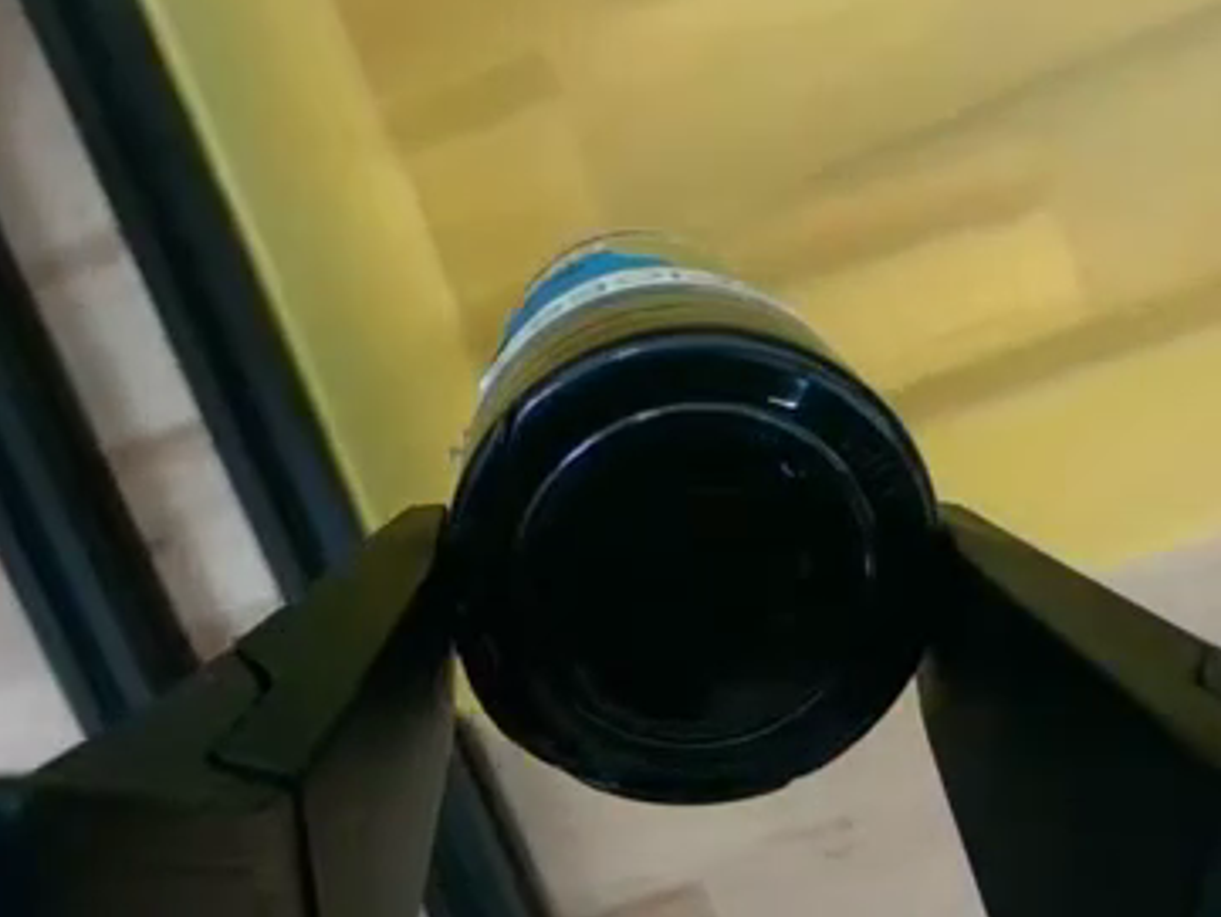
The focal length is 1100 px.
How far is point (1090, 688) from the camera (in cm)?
7.1
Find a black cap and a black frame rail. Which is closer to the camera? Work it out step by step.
Black cap: pixel (688, 553), depth ≈ 9.2 cm
Black frame rail: pixel (38, 455), depth ≈ 22.2 cm
Comparison: 9.2 < 22.2
Closer to the camera: black cap
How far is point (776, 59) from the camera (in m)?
0.21
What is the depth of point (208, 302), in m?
0.21
